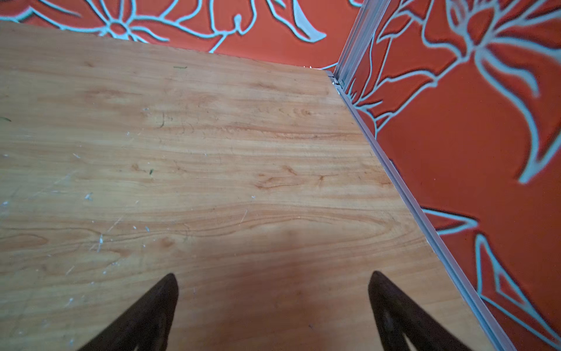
<question>For the spot at (233, 329) and the spot at (95, 84), which is farther from the camera? Answer in a sentence.</question>
<answer>The spot at (95, 84), it's more distant.</answer>
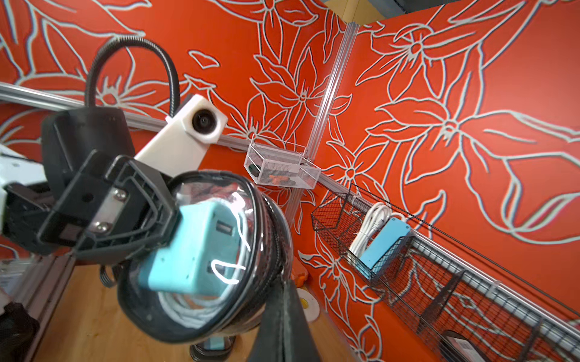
<question>For the spot at (193, 114) and the teal adapter seen at (194, 250), which is farther from the camera? Answer in a sentence.</question>
<answer>The spot at (193, 114), it's more distant.</answer>
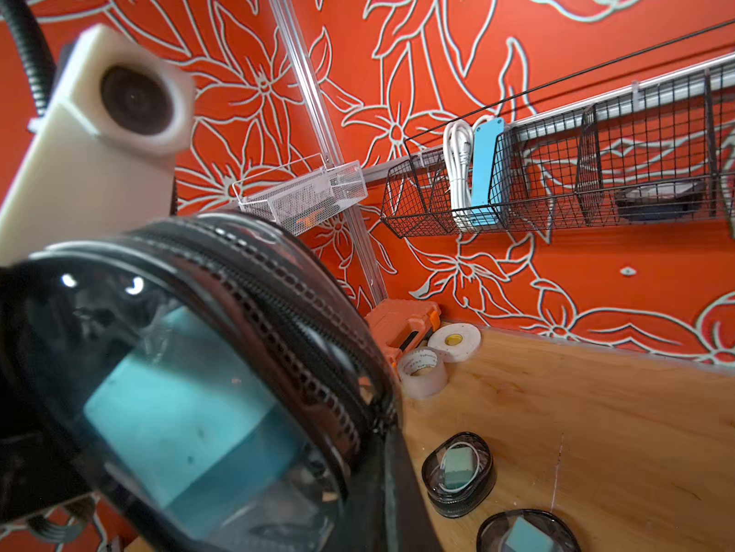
<question>For the spot at (402, 25) and the spot at (319, 33), which is farther from the camera? Answer in a sentence.</question>
<answer>The spot at (319, 33), it's more distant.</answer>
